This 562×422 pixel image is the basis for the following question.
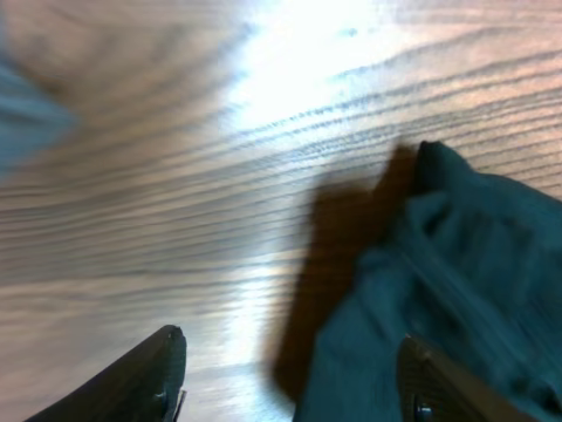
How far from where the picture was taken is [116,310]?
0.215 m

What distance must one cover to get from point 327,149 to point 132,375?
0.525ft

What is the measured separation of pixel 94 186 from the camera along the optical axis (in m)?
0.194

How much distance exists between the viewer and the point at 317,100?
0.197m

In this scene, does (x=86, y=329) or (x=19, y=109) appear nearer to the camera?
(x=19, y=109)

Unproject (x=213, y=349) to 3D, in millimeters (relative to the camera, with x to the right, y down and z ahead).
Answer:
(-41, 85, 233)

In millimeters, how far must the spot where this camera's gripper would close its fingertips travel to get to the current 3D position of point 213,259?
127

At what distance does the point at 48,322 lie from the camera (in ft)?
0.694

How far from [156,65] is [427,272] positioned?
159mm

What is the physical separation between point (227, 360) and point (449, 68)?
8.40 inches

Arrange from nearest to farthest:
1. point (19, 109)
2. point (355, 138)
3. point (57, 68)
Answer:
point (19, 109), point (57, 68), point (355, 138)

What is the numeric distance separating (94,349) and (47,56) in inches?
6.16

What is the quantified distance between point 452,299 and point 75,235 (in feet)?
0.619

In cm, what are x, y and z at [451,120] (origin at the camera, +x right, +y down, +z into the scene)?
(9.7, -5.1, 21.2)

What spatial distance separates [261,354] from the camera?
0.784 ft

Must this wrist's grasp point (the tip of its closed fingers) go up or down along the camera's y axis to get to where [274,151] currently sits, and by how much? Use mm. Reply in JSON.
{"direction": "up", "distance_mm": 65}

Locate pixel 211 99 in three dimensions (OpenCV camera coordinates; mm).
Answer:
(-34, -55, 189)

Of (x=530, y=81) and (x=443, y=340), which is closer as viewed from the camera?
(x=443, y=340)

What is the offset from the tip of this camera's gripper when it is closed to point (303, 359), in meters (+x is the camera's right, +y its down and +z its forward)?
(0.012, 0.062, 0.150)

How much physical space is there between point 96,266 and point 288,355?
126 millimetres

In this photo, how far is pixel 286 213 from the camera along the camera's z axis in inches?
8.41

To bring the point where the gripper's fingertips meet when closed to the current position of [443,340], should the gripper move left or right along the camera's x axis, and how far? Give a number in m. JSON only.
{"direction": "right", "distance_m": 0.076}

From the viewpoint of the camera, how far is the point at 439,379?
2.69 inches

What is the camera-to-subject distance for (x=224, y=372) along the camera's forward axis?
0.784 feet

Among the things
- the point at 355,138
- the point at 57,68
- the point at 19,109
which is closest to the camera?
the point at 19,109

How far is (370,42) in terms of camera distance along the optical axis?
0.632 feet

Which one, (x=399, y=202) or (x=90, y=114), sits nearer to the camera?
(x=90, y=114)
